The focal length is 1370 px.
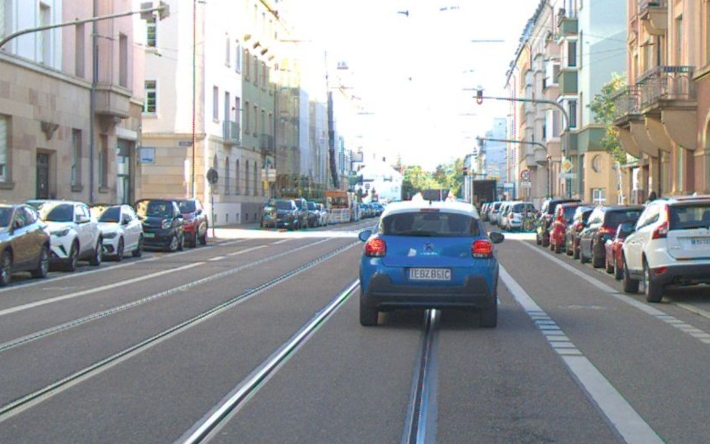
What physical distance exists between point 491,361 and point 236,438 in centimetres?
473

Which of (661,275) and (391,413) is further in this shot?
(661,275)

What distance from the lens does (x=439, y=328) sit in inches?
655

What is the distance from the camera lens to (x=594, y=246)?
1335 inches

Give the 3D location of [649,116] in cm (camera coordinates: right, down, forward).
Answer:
(955, -326, 4383)

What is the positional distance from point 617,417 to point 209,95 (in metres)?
64.7

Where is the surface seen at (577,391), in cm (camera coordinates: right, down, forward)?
(181, 132, 1109)

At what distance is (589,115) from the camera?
7093 centimetres

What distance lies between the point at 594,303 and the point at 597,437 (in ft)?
40.6

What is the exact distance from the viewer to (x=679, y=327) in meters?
17.2

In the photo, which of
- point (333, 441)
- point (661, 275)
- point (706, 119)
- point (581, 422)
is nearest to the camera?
point (333, 441)

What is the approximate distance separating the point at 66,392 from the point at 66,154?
35.6 metres

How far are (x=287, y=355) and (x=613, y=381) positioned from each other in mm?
3699

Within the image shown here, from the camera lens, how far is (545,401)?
34.2 feet

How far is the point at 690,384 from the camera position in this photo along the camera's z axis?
38.2 feet

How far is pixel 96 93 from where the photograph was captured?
4927 cm

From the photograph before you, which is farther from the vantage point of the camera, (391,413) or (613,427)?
(391,413)

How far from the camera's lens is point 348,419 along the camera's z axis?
9.74 metres

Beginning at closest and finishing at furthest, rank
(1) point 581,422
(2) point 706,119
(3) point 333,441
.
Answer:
(3) point 333,441
(1) point 581,422
(2) point 706,119

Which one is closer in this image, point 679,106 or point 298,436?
point 298,436

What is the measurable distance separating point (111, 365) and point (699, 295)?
12.4m

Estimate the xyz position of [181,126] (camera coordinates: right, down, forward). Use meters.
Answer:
(-8.95, -4.71, 72.38)

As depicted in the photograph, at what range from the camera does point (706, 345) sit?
1479 centimetres
